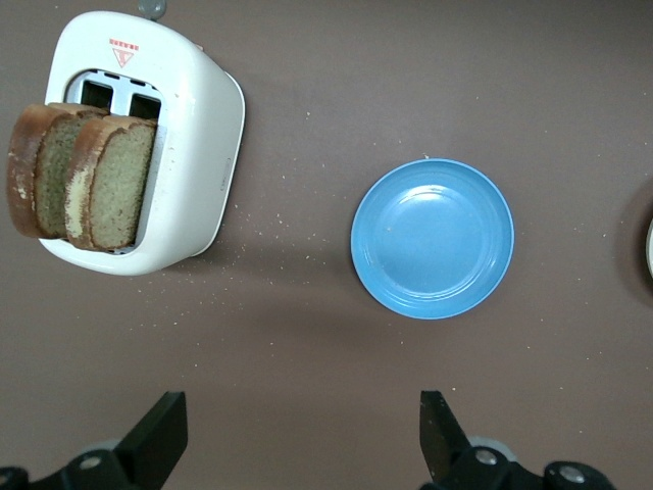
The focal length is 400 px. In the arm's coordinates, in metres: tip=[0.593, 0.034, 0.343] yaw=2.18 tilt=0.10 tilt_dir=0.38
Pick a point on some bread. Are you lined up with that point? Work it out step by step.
Bread: at (46, 130)
Where the gripper would land: (328, 247)
Error right in the picture: about -0.184 m
Error up in the picture: about 0.126 m
Picture right, in the arm's axes = (cos(yaw), sin(yaw)) = (cos(2.18), sin(2.18)) = (-0.572, 0.820)
Picture up, in the arm's axes = (-sin(yaw), cos(yaw)) = (-0.820, -0.572)
Move = error right * picture right + error up * picture up = -0.184 * (-0.572, 0.820) + 0.126 * (-0.820, -0.572) = (0.002, -0.223) m
Goal = tip + move = (0.593, 0.034) + (0.002, -0.223) = (0.595, -0.189) m
Distance to move = sqrt(0.002^2 + (-0.223)^2) = 0.223 m
Lined up (within 0.02 m)? 0.223 >= 0.02, so no
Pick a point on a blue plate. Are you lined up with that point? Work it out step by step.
Blue plate: at (434, 230)
Where the gripper would land: (328, 247)
Error right in the picture: about 0.133 m
Error up in the picture: about 0.022 m
Picture right, in the arm's axes = (cos(yaw), sin(yaw)) = (cos(2.18), sin(2.18)) = (-0.572, 0.820)
Picture up, in the arm's axes = (-sin(yaw), cos(yaw)) = (-0.820, -0.572)
Move = error right * picture right + error up * picture up = 0.133 * (-0.572, 0.820) + 0.022 * (-0.820, -0.572) = (-0.094, 0.096) m
Goal = tip + move = (0.593, 0.034) + (-0.094, 0.096) = (0.499, 0.130) m
Distance to move = sqrt((-0.094)^2 + 0.096^2) = 0.134 m
Lined up (within 0.02 m)? 0.134 >= 0.02, so no
